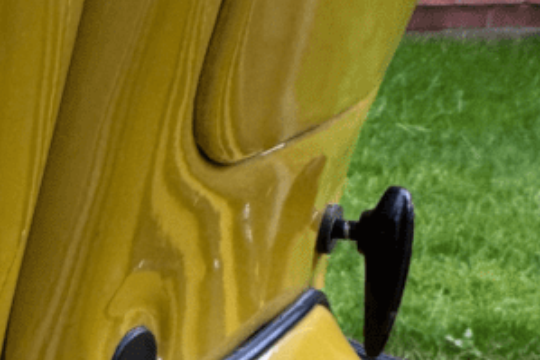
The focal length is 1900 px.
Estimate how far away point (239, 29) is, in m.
0.55
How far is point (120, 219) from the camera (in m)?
0.55
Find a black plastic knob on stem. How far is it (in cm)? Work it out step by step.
Location: (378, 257)
Edges: (380, 198), (380, 353)
Apparent span = 353 - 198 = 155 px
Physical span ≈ 5.6 cm
Depth = focal length · physical span / apparent span = 1900 · 5.6 / 155 = 68.6 cm
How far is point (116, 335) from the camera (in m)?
0.56
